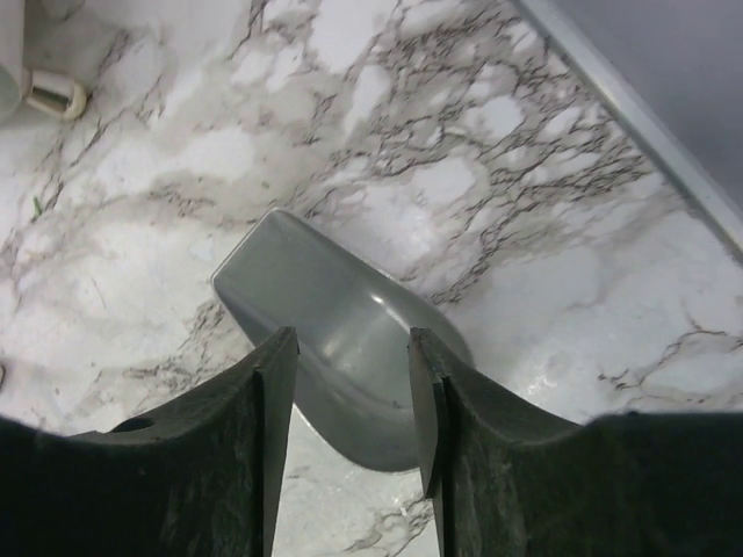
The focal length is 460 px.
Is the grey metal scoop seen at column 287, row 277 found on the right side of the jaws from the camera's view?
No.
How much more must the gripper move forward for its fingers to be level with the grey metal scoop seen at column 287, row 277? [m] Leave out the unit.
0.081
